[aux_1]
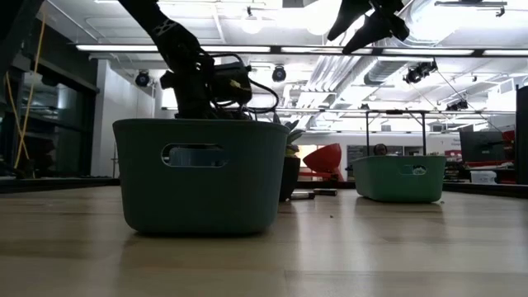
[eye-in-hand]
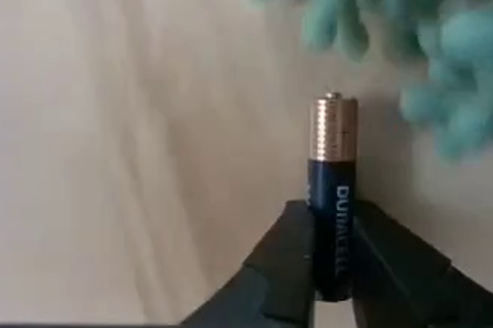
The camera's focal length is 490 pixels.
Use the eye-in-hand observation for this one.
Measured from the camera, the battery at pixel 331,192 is 98 mm away.
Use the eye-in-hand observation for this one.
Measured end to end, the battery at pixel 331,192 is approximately 42 mm.
